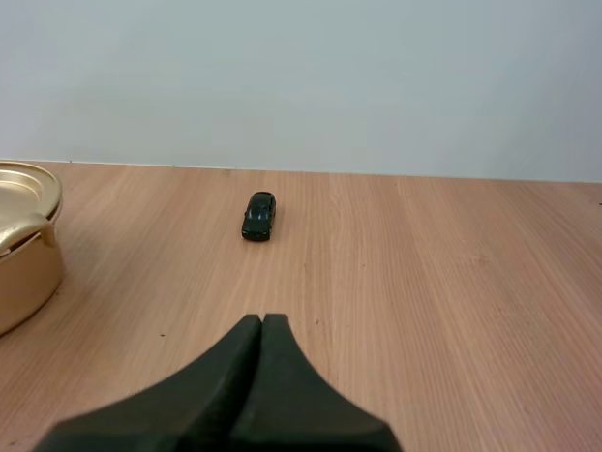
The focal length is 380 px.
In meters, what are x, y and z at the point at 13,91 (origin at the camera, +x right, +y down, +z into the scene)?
(-0.339, -0.158, 0.444)

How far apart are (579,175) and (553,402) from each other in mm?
359

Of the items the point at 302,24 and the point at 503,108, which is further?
the point at 503,108

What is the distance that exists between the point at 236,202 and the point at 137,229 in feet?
0.347

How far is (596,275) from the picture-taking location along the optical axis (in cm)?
33.1

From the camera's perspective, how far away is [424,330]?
0.911ft

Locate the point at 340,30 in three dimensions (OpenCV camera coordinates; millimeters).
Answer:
(41, -205, 390)

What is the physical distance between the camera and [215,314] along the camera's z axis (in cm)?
28.8

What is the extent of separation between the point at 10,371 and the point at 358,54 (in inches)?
16.08

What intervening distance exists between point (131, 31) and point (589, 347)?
50.9 centimetres

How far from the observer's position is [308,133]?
0.457 meters

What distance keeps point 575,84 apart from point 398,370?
387 mm

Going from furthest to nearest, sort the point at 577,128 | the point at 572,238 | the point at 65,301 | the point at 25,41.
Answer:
the point at 577,128
the point at 25,41
the point at 572,238
the point at 65,301

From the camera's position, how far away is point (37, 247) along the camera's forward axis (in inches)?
9.90

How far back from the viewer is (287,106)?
0.440 m

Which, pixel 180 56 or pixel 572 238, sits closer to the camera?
pixel 572 238

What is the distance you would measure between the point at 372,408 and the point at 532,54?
39.8 cm

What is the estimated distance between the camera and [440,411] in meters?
0.226

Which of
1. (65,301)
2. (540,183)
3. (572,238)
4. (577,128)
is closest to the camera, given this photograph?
(65,301)

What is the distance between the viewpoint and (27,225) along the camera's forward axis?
225mm

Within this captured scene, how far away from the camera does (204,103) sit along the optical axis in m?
0.442

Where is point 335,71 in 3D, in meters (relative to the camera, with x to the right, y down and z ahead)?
(0.038, -0.172, 0.414)
